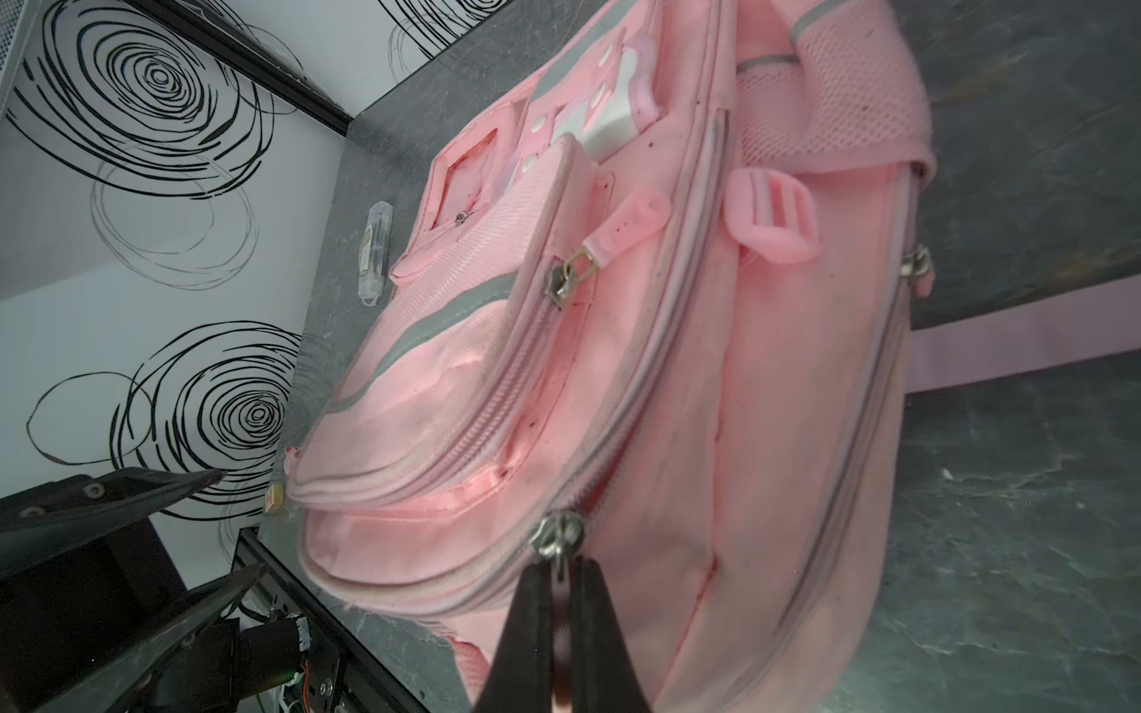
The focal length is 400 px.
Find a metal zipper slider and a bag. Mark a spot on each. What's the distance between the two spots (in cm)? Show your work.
Metal zipper slider: at (556, 540), depth ≈ 8.9 cm
Bag: at (636, 347), depth ≈ 10.8 cm
Offset across the image ≈ 4.6 cm
Depth offset = 10.8 - 8.9 = 1.9 cm
Straight-line distance = √(offset across the image² + depth offset²) = √(4.6² + 1.9²) = 5.0 cm
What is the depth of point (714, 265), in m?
0.12
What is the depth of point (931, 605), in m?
0.17
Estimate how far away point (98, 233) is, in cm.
56.2
